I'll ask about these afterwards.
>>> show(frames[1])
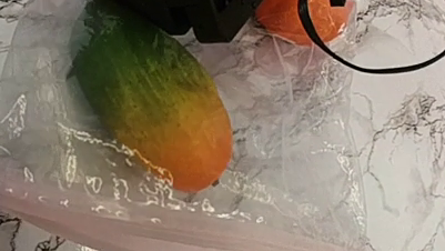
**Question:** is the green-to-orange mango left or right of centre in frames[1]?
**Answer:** Left.

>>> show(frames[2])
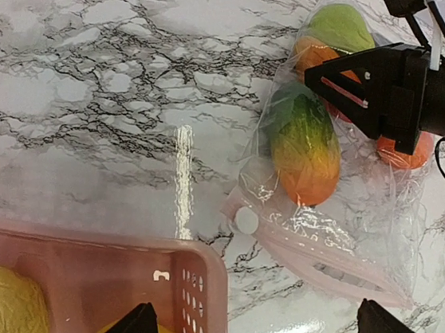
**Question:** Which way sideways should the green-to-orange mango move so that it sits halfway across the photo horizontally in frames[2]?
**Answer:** Left.

